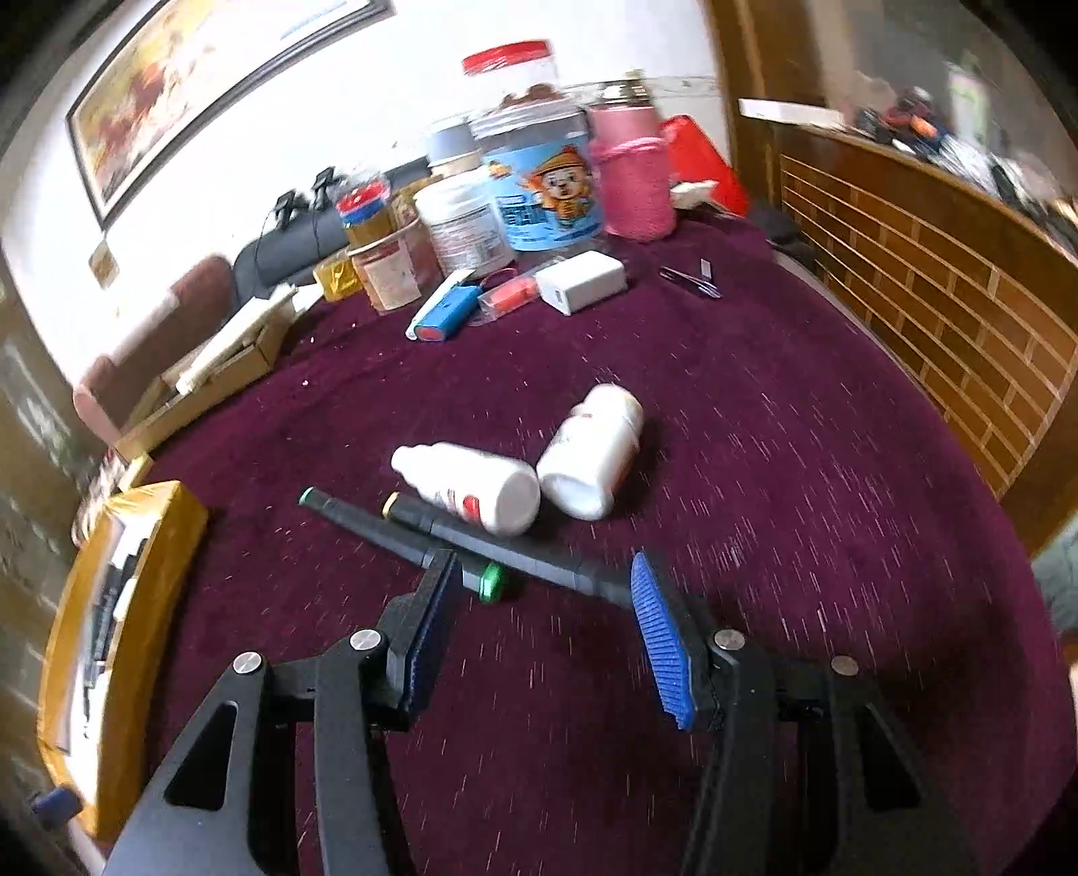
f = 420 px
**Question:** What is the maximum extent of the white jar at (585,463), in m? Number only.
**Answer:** 0.064

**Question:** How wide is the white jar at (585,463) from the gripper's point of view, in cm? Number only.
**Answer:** 3.6

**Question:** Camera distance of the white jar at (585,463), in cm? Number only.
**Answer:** 16.9

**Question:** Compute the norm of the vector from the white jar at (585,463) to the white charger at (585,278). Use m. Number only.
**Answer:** 0.188

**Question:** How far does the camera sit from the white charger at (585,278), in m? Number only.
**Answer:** 0.295

